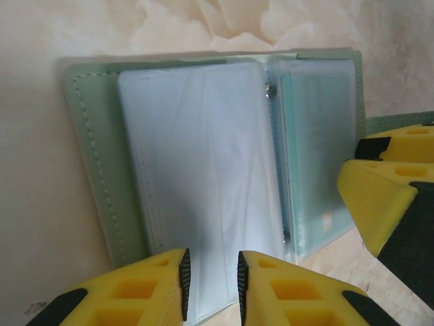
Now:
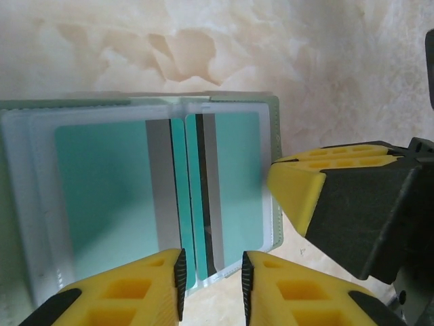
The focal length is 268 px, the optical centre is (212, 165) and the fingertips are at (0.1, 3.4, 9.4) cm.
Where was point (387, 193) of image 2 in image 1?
out of view
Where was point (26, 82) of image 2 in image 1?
[53, 35]
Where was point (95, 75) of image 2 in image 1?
[131, 28]
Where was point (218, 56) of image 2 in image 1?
[272, 9]
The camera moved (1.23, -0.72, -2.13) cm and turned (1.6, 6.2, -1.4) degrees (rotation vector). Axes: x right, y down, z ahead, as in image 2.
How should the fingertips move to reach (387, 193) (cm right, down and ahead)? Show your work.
Match in image 1: out of view, so can't triangulate
Estimated depth ≈ 11.3 cm
Right of the camera = (x - centre x) × depth / focal length = (387 - 212) × 11.3 / 268 = 7.4 cm
Down from the camera = (y - centre y) × depth / focal length = (193 - 165) × 11.3 / 268 = 1.2 cm
From the fingertips = (right, down, depth) - fingertips = (7.4, 1.2, 11.3) - (0.1, 3.4, 9.4) = (7.3, -2.2, 1.9) cm
Between the fingers? no
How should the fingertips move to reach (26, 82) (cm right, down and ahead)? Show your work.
Match in image 1: (53, 35)
Lens distortion: small
With the camera's turn undone = (53, 35) rotated by (-1.6, -6.2, 1.4) degrees = (17, 31)
Parallax in y = 31 - 82 = -51 px
Pixels from centre = 31 - 165 = -134 px
Depth = (focal length × move down - pixels from centre × move ahead) / parallax = (268 × (-0.72) - (-134) × (-2.13)) / (-51) = (-192.96 - 285.42) / (-51) = -478.38 / (-51) = 9.4 cm
Right of the camera = (x - centre x) × depth / focal length = (26 - 212) × 9.4 / 268 = -6.5 cm
Down from the camera = (y - centre y) × depth / focal length = (82 - 165) × 9.4 / 268 = -2.9 cm
From the fingertips = (right, down, depth) - fingertips = (-6.5, -2.9, 9.4) - (0.1, 3.4, 9.4) = (-6.6, -6.3, 0.0) cm
Between the fingers? no
